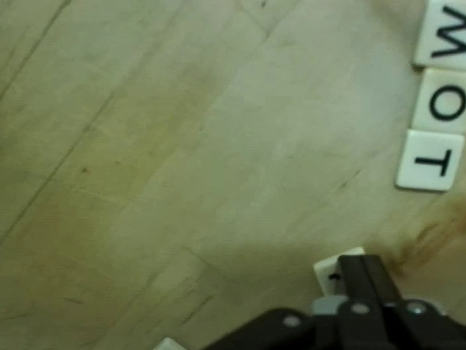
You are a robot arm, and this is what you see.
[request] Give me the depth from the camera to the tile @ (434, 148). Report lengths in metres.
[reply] approximately 0.156 metres
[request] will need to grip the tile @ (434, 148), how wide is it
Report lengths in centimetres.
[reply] approximately 1.9 centimetres
